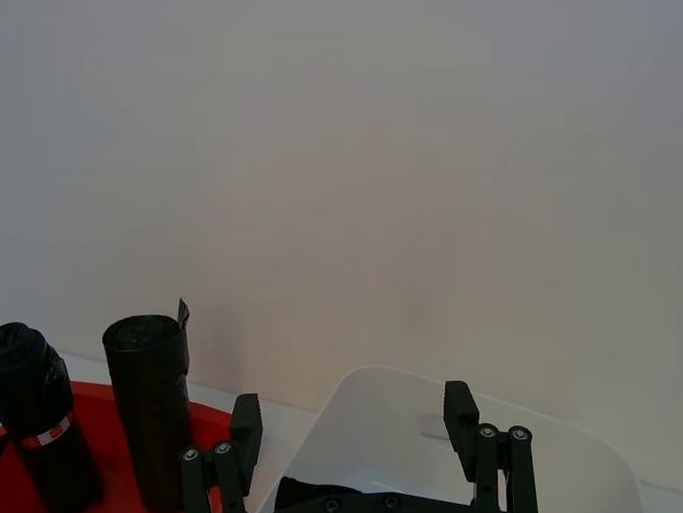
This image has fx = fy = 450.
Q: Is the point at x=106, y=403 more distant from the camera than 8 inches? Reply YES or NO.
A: YES
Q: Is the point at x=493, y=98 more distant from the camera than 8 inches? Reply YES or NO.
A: YES
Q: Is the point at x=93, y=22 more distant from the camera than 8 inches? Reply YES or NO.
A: YES
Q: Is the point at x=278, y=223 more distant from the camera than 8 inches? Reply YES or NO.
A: YES
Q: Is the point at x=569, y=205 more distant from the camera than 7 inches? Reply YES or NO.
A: YES
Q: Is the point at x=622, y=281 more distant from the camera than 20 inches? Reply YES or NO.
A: NO
